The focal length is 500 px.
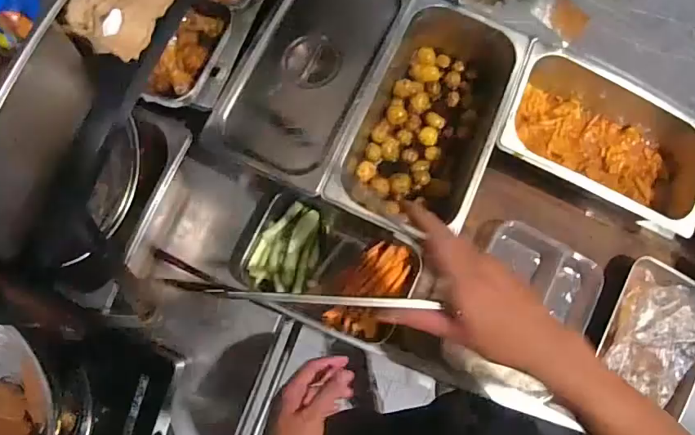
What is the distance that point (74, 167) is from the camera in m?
0.397

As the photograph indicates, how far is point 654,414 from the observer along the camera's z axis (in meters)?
0.343

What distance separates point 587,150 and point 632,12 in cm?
25.4

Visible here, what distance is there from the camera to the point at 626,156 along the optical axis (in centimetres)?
69.7

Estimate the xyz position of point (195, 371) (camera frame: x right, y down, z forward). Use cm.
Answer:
(-22.8, 23.2, 70.4)

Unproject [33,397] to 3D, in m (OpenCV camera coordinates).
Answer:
(-0.417, 0.244, 0.540)

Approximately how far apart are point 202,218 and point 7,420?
43.4 cm

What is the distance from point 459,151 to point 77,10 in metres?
0.532

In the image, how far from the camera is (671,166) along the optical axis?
673mm

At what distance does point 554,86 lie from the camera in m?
0.703

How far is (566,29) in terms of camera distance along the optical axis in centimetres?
59.9

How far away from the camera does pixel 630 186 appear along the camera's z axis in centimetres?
67.7

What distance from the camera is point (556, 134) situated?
0.708m

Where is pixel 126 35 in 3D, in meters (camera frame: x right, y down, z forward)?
(-0.201, -0.160, 0.398)

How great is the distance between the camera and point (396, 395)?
4.721 feet

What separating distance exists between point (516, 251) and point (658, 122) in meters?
0.307
